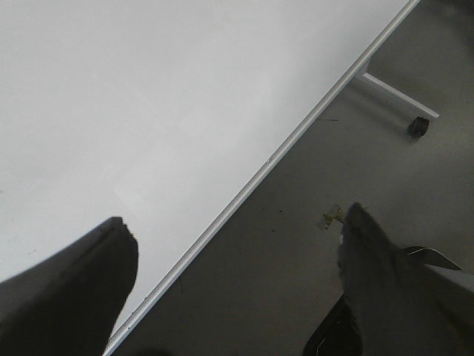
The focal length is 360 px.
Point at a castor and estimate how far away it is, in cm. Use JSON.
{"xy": [420, 126], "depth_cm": 120.3}
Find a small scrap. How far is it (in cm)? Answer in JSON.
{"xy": [331, 216], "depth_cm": 115.8}
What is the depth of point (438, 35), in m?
1.39
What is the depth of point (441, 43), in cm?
137.0
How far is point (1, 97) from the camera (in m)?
0.30
